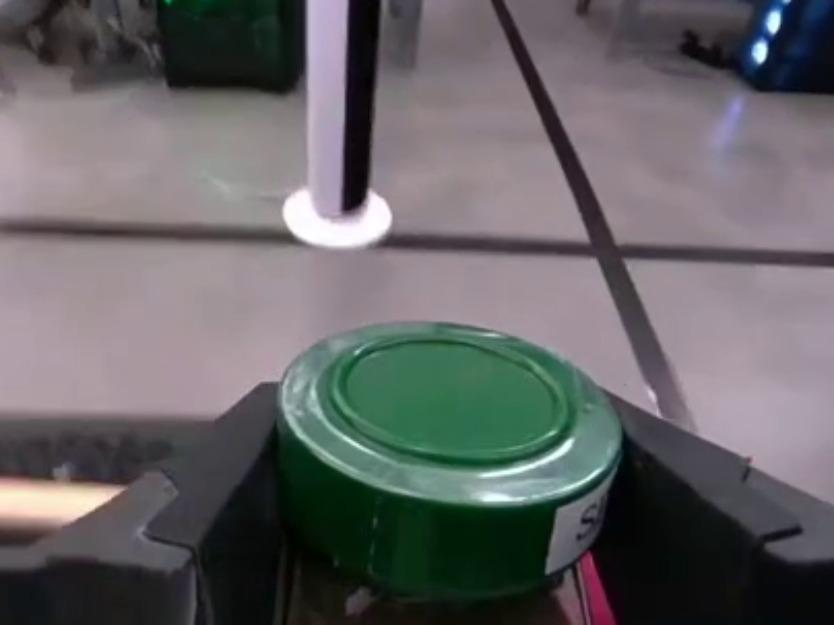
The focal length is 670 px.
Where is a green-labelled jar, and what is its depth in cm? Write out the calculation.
Pixel: (448, 432)
Opposite edges: (279, 462), (618, 462)
Apparent size = 618 - 279 = 339 px
Actual size ≈ 4.1 cm
Depth = focal length * actual size / apparent size = 670 * 4.1 / 339 = 8.1 cm
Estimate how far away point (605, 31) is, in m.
3.253
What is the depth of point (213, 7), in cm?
230.6
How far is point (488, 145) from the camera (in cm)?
230.3
